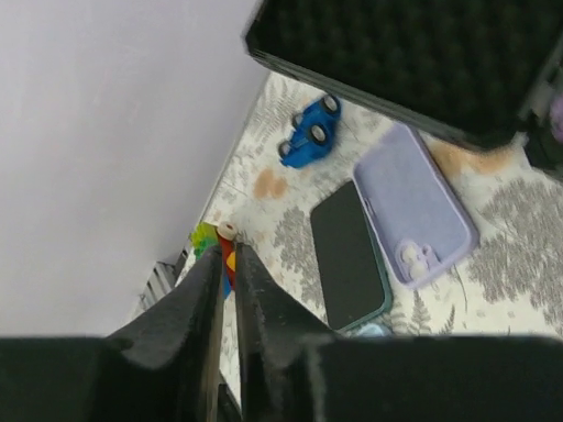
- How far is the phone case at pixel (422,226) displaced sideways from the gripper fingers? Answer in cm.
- 16.0 cm right.
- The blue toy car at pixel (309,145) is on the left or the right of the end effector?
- Right.
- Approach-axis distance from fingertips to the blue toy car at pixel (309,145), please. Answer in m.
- 0.284 m.
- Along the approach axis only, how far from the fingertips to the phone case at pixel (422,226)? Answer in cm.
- 15.0 cm.
